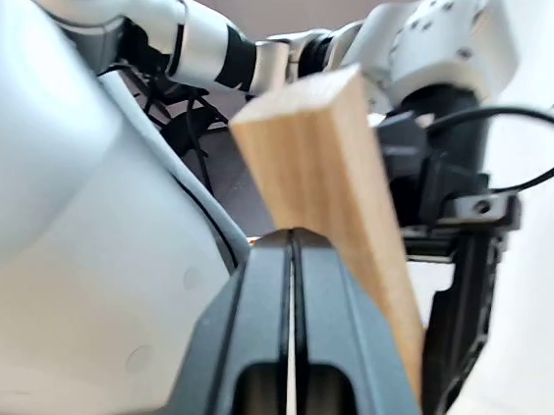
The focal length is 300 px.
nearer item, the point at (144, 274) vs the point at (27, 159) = The point at (27, 159).
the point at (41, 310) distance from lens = 16.3 cm.
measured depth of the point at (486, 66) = 15.2 cm.
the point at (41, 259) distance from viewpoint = 16.2 cm.
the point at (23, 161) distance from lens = 15.7 cm.
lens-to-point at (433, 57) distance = 15.7 cm.
